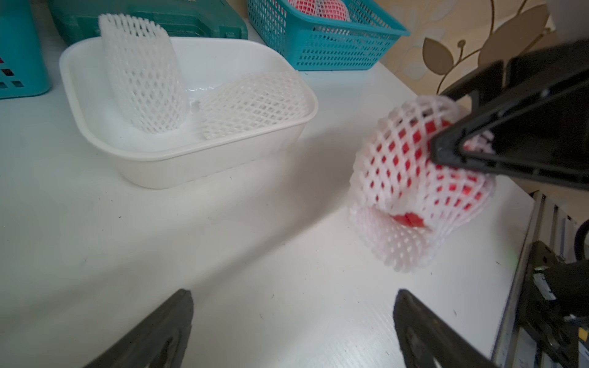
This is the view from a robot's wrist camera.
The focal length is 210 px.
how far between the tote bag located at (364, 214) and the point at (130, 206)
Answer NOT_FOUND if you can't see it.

NOT_FOUND

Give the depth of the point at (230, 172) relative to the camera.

roughly 0.247 m

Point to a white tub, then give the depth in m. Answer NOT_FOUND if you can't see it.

(222, 149), 0.206 m

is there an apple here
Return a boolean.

true

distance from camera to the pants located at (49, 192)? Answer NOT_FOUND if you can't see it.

NOT_FOUND

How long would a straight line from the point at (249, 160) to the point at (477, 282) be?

roughly 0.345 m

